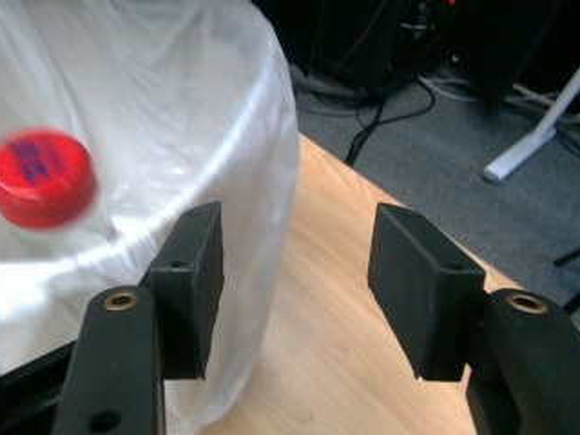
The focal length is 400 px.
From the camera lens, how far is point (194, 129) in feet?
0.890

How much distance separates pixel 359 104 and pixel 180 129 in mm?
1579

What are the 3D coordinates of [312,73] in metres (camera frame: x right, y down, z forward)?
(0.093, -0.610, 1.677)

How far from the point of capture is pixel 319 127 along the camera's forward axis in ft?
5.257

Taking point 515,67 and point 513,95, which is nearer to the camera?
point 515,67

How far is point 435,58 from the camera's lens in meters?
1.904

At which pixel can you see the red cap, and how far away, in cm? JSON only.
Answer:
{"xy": [40, 178], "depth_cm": 10.1}

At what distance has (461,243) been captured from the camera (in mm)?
1275

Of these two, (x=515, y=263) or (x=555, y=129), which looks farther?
(x=555, y=129)

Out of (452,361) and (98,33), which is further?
(98,33)

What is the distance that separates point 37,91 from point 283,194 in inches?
7.36

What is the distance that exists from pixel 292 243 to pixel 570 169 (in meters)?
1.596

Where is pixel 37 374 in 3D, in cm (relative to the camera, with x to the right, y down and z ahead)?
(-4.1, 2.5, 6.0)

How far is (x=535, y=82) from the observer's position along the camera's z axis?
182.3 cm

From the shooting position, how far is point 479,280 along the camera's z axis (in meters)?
0.074

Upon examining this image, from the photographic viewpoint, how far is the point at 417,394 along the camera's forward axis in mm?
331

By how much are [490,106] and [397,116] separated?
1.141ft

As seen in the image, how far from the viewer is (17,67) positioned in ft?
0.760
